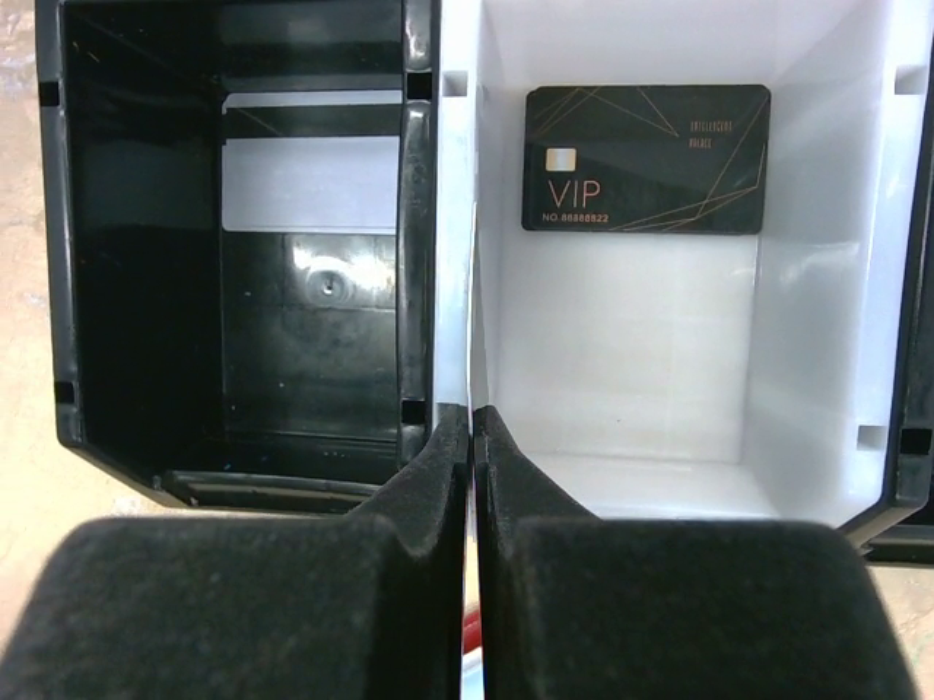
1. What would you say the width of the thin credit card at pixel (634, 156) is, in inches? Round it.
Close to 2 in.
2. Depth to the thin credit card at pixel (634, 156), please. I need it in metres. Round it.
Estimated at 0.22 m.
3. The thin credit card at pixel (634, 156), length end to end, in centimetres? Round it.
Maybe 9 cm.
